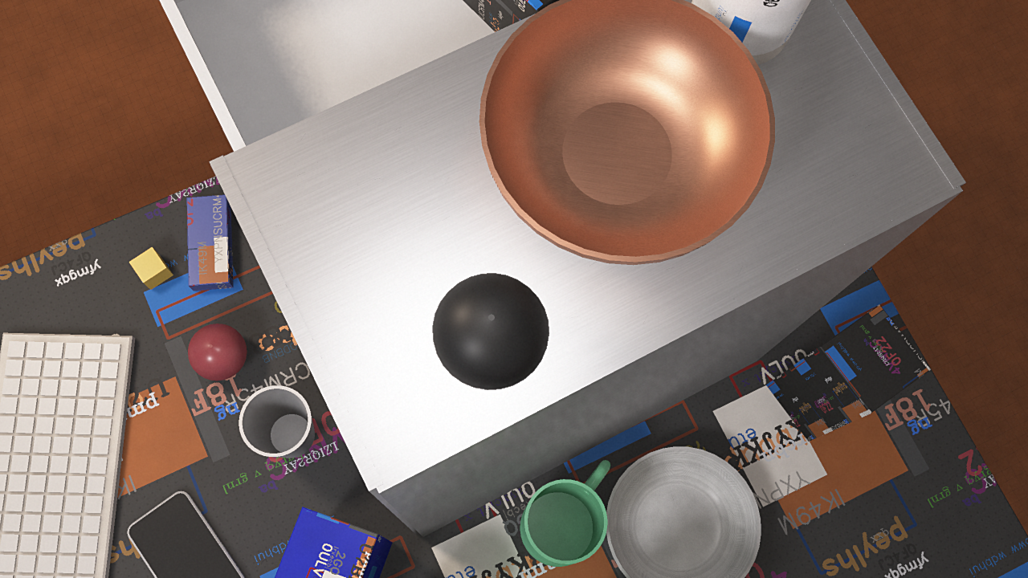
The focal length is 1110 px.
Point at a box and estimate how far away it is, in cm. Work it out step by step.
Pixel: (210, 242)
Edge pixels: (208, 196), (211, 289)
Span in pixels = sqrt((211 - 208)**2 + (289 - 196)**2) = 93 px
Actual span ~ 10.0 cm
Depth = focal length * actual span / span in pixels = 1110 * 10.0 / 93 = 119.4 cm
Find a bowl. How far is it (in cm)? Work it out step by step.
Pixel: (683, 518)
Edge pixels: (606, 512), (758, 512)
Span in pixels = 758 - 606 = 152 px
Actual span ~ 14.8 cm
Depth = focal length * actual span / span in pixels = 1110 * 14.8 / 152 = 108.1 cm
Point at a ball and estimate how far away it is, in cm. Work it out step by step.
Pixel: (491, 331)
Edge pixels: (432, 331), (548, 331)
Span in pixels = 548 - 432 = 116 px
Actual span ~ 6.1 cm
Depth = focal length * actual span / span in pixels = 1110 * 6.1 / 116 = 58.4 cm
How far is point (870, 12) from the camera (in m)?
2.06
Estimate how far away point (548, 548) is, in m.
1.10
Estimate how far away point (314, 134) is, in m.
0.66
